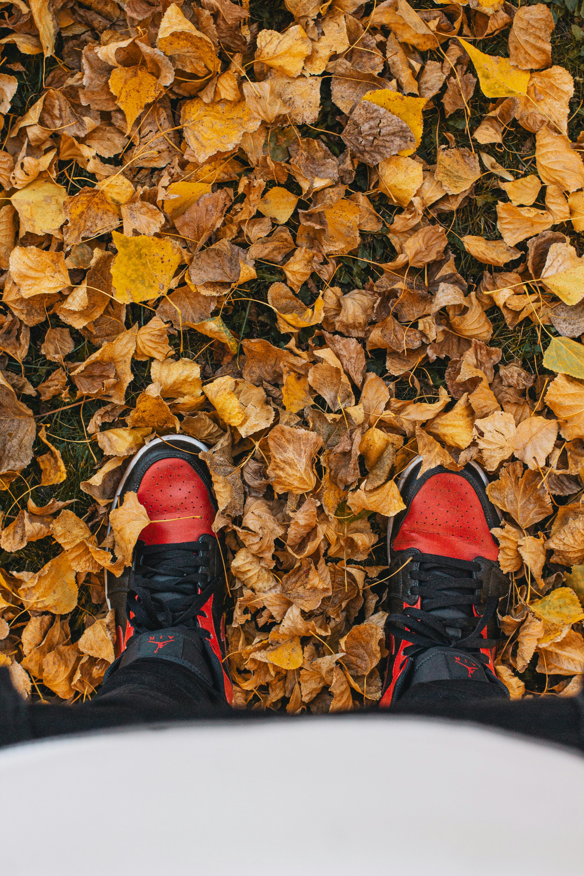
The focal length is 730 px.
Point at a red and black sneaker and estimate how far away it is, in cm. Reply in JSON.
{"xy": [172, 567], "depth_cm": 66.7}
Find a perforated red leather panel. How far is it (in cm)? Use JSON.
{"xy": [447, 521], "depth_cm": 67.4}
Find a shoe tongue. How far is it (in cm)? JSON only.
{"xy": [454, 591], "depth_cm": 66.7}
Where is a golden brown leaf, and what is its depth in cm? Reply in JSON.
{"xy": [128, 525], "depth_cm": 62.8}
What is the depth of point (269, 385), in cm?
65.5
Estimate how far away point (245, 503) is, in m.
0.653
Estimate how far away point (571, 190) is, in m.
0.644
